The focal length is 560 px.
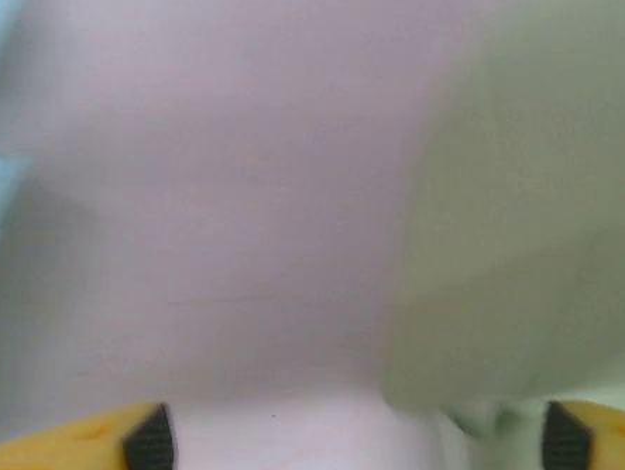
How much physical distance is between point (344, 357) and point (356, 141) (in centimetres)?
6.1

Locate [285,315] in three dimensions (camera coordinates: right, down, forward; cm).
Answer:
(-0.7, 2.2, 15.1)

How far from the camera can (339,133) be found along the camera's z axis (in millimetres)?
161

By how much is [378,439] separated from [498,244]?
6.5cm

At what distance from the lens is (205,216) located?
15.3 cm

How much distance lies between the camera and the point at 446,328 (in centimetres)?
15.6

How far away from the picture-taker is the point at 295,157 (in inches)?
6.24

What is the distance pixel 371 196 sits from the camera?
0.523ft

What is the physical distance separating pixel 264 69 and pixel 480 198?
0.074 metres

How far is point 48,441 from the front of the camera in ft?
0.261

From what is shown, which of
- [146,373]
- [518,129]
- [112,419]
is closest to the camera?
[112,419]

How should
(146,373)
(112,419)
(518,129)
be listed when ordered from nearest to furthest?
(112,419) < (146,373) < (518,129)

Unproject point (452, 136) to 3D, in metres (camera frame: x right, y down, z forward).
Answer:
(0.043, -0.030, 0.166)

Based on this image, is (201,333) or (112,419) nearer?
(112,419)

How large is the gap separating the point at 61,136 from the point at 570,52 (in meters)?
0.157

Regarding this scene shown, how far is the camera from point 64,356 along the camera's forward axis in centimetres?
14.3

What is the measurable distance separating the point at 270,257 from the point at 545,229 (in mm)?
83

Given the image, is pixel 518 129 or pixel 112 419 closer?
pixel 112 419

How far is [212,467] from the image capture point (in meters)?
0.143

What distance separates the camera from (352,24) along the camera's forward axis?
16.7 centimetres

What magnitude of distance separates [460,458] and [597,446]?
0.277 ft

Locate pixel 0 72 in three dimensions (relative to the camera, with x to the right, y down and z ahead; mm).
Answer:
(-83, -43, 151)

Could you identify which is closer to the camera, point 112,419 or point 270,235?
point 112,419
